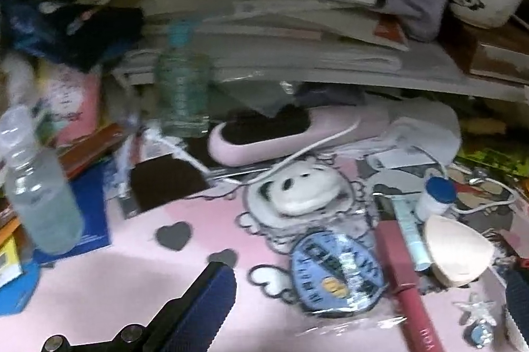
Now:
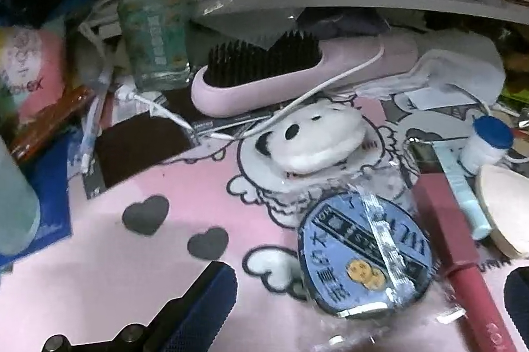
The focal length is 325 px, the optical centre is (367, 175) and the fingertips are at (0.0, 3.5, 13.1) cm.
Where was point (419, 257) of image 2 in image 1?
[373, 278]
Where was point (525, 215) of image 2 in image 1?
[462, 254]
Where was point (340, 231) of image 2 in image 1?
[318, 257]
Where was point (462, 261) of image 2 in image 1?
[405, 285]
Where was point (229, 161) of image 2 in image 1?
[238, 200]
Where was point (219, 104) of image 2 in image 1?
[231, 157]
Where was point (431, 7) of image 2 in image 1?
[400, 85]
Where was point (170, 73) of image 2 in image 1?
[190, 123]
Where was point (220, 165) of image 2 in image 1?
[231, 203]
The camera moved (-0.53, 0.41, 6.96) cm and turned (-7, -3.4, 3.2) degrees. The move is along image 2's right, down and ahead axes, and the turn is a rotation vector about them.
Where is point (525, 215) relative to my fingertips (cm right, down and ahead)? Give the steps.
In image 1: (462, 254)
Lens distortion: too large to triangulate
Depth by eye ≈ 18.8 cm
Right of the camera ≈ 10.1 cm
Down from the camera ≈ 2.6 cm
Offset = (right, down, depth) − fingertips = (10.1, 2.6, 18.8) − (0.0, 3.5, 13.1) = (10.1, -0.9, 5.7) cm
Between the fingers? no
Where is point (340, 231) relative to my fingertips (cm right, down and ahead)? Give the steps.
In image 1: (318, 257)
Lens distortion: too large to triangulate
Depth by eye ≈ 15.1 cm
Right of the camera = (x − centre x) × depth ÷ focal length = (340 − 367) × 15.1 ÷ 325 = -1.3 cm
Down from the camera = (y − centre y) × depth ÷ focal length = (231 − 175) × 15.1 ÷ 325 = 2.6 cm
Offset = (right, down, depth) − fingertips = (-1.3, 2.6, 15.1) − (0.0, 3.5, 13.1) = (-1.3, -0.9, 2.0) cm
Between the fingers? no
